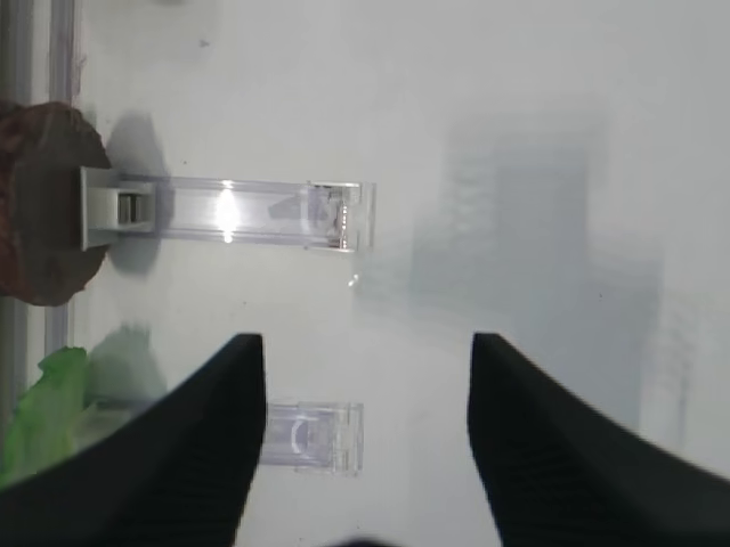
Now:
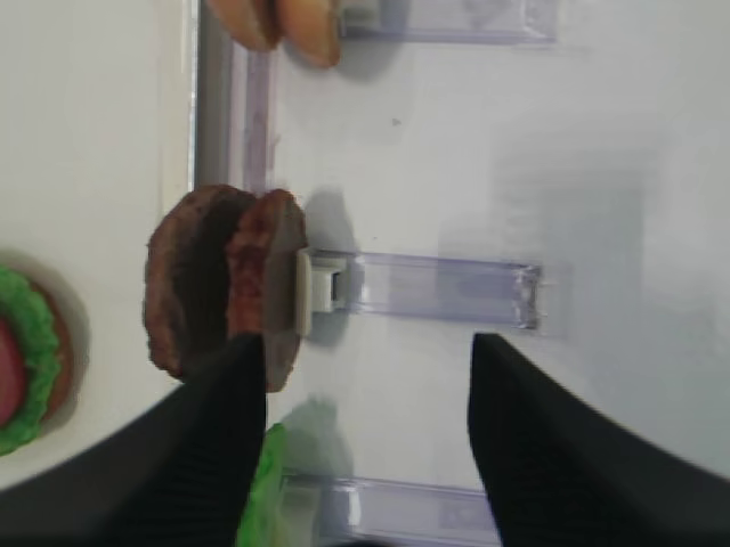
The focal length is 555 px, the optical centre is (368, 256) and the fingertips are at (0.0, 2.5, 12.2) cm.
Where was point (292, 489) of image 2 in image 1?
[102, 414]
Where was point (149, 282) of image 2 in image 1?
out of view
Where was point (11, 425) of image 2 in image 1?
out of view
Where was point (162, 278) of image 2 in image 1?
out of view
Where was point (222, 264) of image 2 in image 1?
out of view
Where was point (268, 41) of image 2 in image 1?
out of view
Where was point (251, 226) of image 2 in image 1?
[5, 129]
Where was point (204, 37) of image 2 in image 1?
out of view
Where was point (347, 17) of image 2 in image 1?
out of view
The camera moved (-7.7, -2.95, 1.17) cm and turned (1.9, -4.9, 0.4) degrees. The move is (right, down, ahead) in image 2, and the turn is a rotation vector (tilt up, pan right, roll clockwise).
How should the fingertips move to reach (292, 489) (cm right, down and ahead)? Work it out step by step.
Same point in image 1: (102, 414)
Lens distortion: small
With the camera's turn undone = (102, 414) rotated by (-1.9, 4.9, -0.4) degrees = (157, 430)
Parallax in x = 157 − 292 = -135 px
Pixels from centre = 157 − 368 = -211 px
Depth = (focal length × move right − pixels from centre × move ahead) ÷ parallax = (555 × (-7.7) − (-211) × 1.17) ÷ (-135) = (-4273.5 − (-246.87)) ÷ (-135) = -4026.63 ÷ (-135) = 29.8 cm
Right of the camera = (x − centre x) × depth ÷ focal length = (292 − 368) × 29.8 ÷ 555 = -4.1 cm
Down from the camera = (y − centre y) × depth ÷ focal length = (489 − 256) × 29.8 ÷ 555 = 12.5 cm
From the fingertips = (right, down, depth) − fingertips = (-4.1, 12.5, 29.8) − (0.0, 2.5, 12.2) = (-4.1, 10.0, 17.6) cm
Between the fingers? no
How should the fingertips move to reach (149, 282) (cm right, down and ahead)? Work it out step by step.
Same point in image 1: out of view, so can't triangulate
Depth ≈ 22.4 cm
Right of the camera = (x − centre x) × depth ÷ focal length = (149 − 368) × 22.4 ÷ 555 = -8.8 cm
Down from the camera = (y − centre y) × depth ÷ focal length = (282 − 256) × 22.4 ÷ 555 = 1.0 cm
From the fingertips = (right, down, depth) − fingertips = (-8.8, 1.0, 22.4) − (0.0, 2.5, 12.2) = (-8.8, -1.5, 10.2) cm
Between the fingers? no
